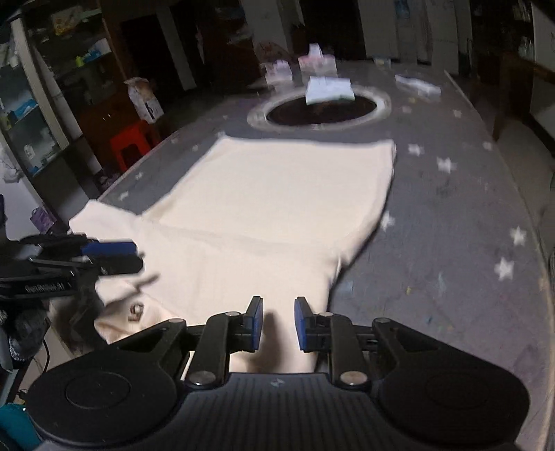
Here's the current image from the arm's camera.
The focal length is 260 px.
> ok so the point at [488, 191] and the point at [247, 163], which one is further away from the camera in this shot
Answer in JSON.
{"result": "point at [247, 163]"}
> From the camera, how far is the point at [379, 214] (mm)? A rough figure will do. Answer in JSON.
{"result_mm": 228}
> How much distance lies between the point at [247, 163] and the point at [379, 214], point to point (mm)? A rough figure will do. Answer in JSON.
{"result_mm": 200}
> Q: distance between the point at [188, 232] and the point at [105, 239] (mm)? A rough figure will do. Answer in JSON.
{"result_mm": 155}
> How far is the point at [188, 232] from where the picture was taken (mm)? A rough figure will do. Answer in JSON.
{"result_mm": 270}
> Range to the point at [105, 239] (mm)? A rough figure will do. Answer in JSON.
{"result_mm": 311}
